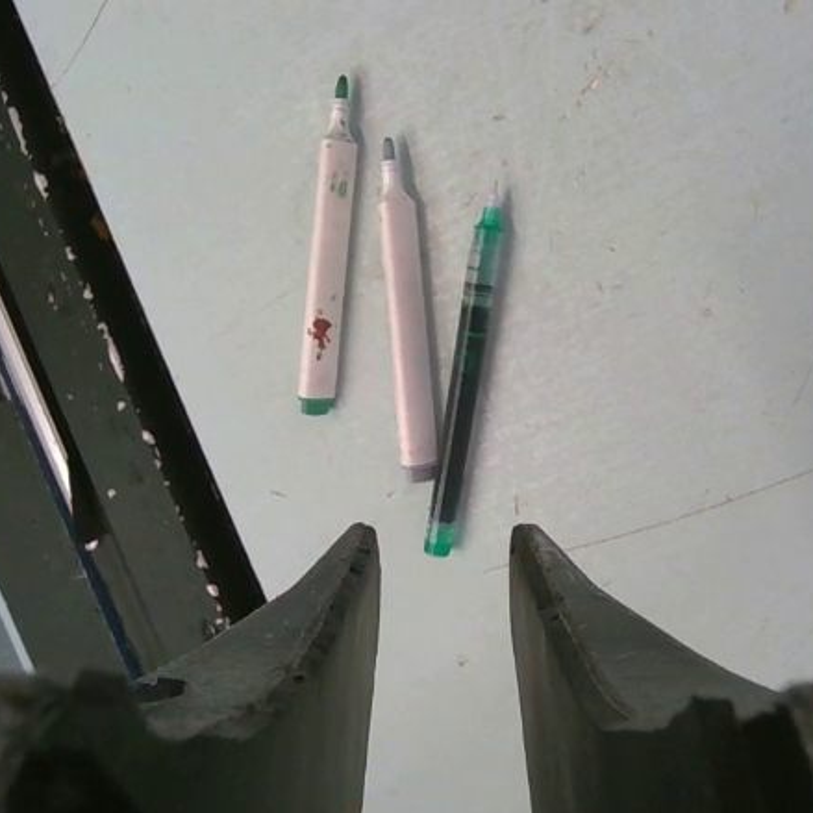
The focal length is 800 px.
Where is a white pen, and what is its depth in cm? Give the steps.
Position in the image: (397, 208)
Edge pixels: (392, 139), (421, 480)
Size in pixels = √((421 − 392)² + (480 − 139)²) = 342 px
True size ≈ 11.2 cm
Depth = focal length × true size / size in pixels = 800 × 11.2 / 342 = 26.2 cm
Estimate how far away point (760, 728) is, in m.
0.040
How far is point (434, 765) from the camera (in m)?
0.300
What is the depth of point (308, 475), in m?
0.298
